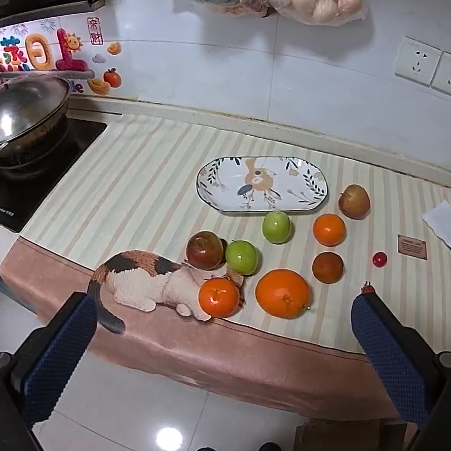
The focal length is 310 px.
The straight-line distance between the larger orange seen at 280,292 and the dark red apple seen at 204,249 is 144 mm.
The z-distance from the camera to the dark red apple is 507 mm.
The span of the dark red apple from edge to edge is 64 mm.
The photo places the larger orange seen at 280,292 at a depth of 442 mm.
